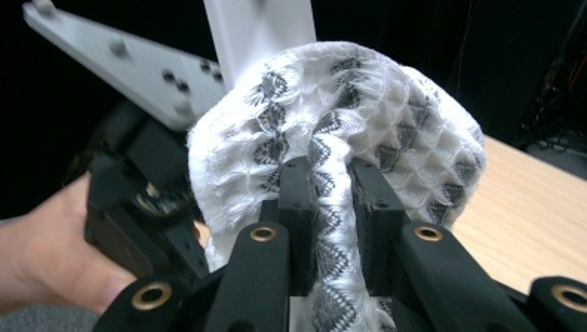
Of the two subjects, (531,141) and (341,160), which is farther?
(531,141)

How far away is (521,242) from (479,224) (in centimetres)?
4.3

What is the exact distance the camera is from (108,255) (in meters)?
0.135

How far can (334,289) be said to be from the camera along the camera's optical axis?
78 millimetres

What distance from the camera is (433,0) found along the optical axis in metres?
1.444

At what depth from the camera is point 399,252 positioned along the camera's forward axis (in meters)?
0.073

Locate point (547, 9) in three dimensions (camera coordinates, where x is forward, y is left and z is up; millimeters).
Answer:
(1372, -1107, 681)

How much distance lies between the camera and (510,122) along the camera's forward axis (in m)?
1.629

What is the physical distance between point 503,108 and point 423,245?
1887 millimetres

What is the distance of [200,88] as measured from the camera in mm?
143

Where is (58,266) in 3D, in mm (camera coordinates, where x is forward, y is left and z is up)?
(144, 105, -45)

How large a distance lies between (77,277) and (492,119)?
191.9cm

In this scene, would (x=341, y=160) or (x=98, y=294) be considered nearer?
(x=341, y=160)

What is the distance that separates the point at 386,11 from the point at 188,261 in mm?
1606

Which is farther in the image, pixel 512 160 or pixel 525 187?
pixel 512 160

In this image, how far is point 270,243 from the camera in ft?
0.225

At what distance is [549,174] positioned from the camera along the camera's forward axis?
0.463 metres

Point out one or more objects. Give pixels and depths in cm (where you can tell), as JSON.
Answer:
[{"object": "lamp post", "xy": [258, 21]}, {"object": "white-and-black waffle cloth", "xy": [340, 123], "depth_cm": 9.6}]
